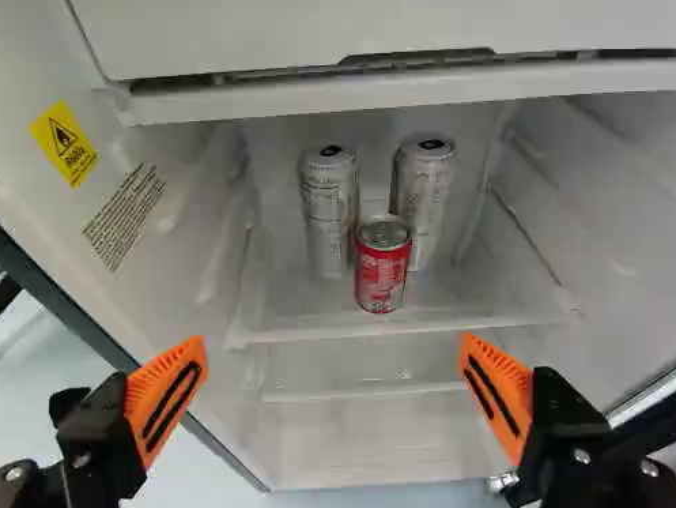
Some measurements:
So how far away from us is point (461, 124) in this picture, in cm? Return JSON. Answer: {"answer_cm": 47.7}
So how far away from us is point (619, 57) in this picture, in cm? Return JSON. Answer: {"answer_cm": 19.4}
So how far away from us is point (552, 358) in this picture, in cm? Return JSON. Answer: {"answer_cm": 39.8}
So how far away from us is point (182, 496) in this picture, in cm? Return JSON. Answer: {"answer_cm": 57.5}
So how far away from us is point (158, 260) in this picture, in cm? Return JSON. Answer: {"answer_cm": 22.8}
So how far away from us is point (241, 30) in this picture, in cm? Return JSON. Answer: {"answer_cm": 16.1}
